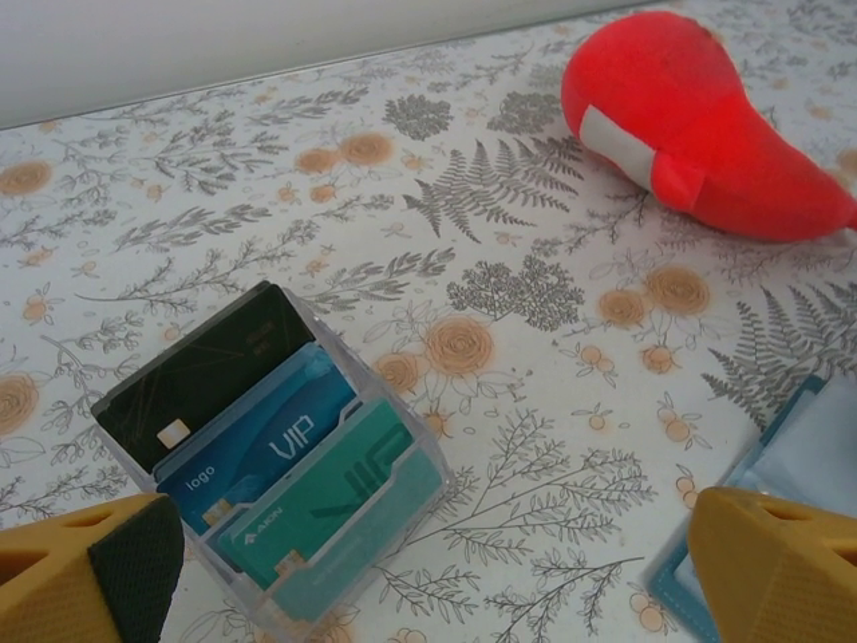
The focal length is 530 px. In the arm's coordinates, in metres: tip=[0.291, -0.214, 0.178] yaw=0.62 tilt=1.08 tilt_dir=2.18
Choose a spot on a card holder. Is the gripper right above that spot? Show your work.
Card holder: pixel (804, 457)
Going straight down, the gripper lands at: (434, 630)
Gap right in the picture ≈ 0.185 m
Gap up in the picture ≈ 0.071 m
Picture right, in the arm's axes = (cos(yaw), sin(yaw)) = (cos(0.62), sin(0.62)) = (0.814, 0.581)
Picture up, in the arm's axes = (-sin(yaw), cos(yaw)) = (-0.581, 0.814)
Move = gap right * picture right + gap up * picture up = 0.185 * (0.814, 0.581) + 0.071 * (-0.581, 0.814) = (0.109, 0.165) m
Target = tip + move = (0.291, -0.214) + (0.109, 0.165) = (0.400, -0.049) m
Length of the move = sqrt(0.109^2 + 0.165^2) = 0.198 m
Lined up (within 0.02 m)? 0.198 >= 0.02, so no
